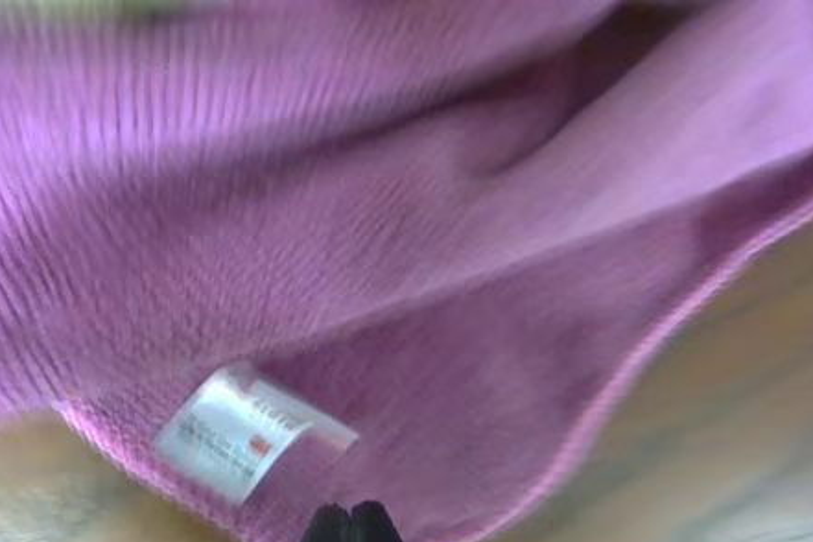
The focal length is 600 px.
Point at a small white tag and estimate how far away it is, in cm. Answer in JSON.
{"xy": [242, 421], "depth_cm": 11.4}
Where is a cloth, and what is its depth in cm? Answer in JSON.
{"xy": [417, 201], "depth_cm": 11.0}
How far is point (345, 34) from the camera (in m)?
0.097
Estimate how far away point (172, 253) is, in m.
0.099
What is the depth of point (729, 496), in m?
0.148
